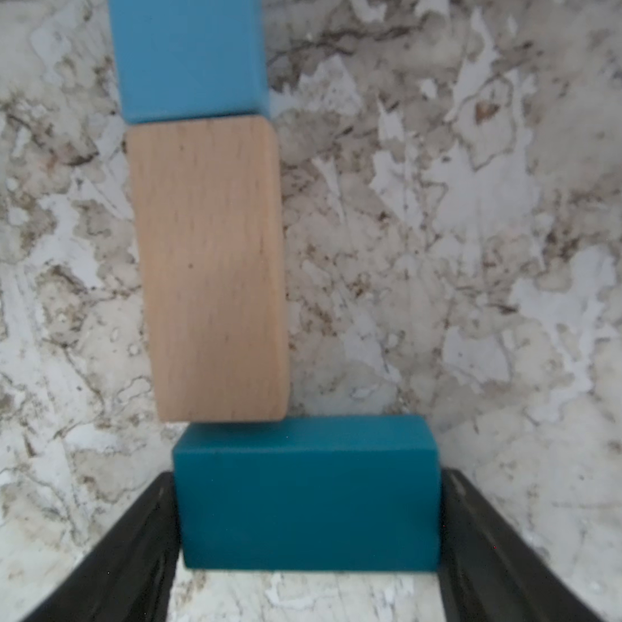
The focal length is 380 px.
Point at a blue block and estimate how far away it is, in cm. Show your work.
Location: (316, 493)
Edge pixels: (176, 493), (440, 493)
Apparent size = 440 - 176 = 264 px
Real size ~ 5.8 cm
Depth = focal length * real size / apparent size = 380 * 5.8 / 264 = 8.3 cm
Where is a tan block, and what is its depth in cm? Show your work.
Location: (203, 165)
Edge pixels: (141, 277), (283, 266)
Apparent size = sqrt((283 - 141)**2 + (277 - 266)**2) = 142 px
Real size ~ 3.0 cm
Depth = focal length * real size / apparent size = 380 * 3.0 / 142 = 8.0 cm
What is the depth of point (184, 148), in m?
0.076
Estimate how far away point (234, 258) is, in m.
0.078
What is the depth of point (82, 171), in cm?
9.2
